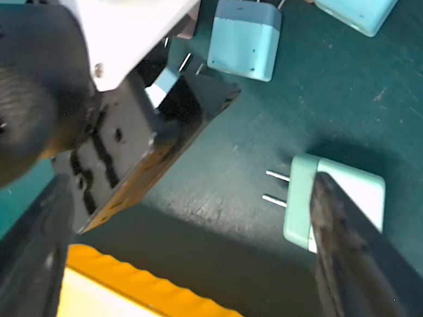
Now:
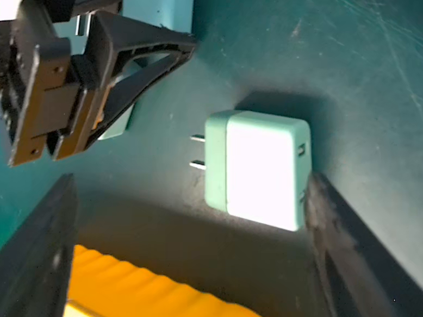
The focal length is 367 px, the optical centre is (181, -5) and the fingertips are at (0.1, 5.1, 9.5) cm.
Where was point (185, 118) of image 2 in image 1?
[253, 152]
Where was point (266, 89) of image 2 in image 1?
[342, 142]
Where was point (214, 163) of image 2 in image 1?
[297, 203]
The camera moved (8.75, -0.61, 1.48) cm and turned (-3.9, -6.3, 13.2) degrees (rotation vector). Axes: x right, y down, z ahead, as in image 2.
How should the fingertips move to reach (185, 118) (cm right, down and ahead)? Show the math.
Match in image 1: (253, 152)
Lens distortion: small
With the camera's turn undone = (253, 152) rotated by (3.9, 6.3, -13.2) degrees = (325, 103)
Shift in x = 325 − 185 = 140 px
Pixels from centre = 325 − 181 = 144 px
Depth = (focal length × move right − pixels from centre × move ahead) / shift = (367 × 8.75 − 144 × 1.48) / 140 = (3211.25 − 213.12) / 140 = 2998.13 / 140 = 21.4 cm
Right of the camera ≈ 0.2 cm
Down from the camera ≈ 6.7 cm
Offset = (right, down, depth) − fingertips = (0.2, 6.7, 21.4) − (0.1, 5.1, 9.5) = (0.1, 1.6, 11.9) cm
Between the fingers? no
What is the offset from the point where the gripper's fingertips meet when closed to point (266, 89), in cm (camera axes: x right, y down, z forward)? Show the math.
Match in image 1: (342, 142)
Lens distortion: small
With the camera's turn undone = (342, 142) rotated by (3.9, 6.3, -13.2) degrees = (417, 75)
Shift in x = 417 − 266 = 151 px
Pixels from centre = 417 − 181 = 236 px
Depth = (focal length × move right − pixels from centre × move ahead) / shift = (367 × 8.75 − 236 × 1.48) / 151 = (3211.25 − 349.28) / 151 = 2861.97 / 151 = 19.0 cm
Right of the camera ≈ 4.4 cm
Down from the camera ≈ 4.5 cm
Offset = (right, down, depth) − fingertips = (4.4, 4.5, 19.0) − (0.1, 5.1, 9.5) = (4.3, -0.6, 9.5) cm
Between the fingers? no
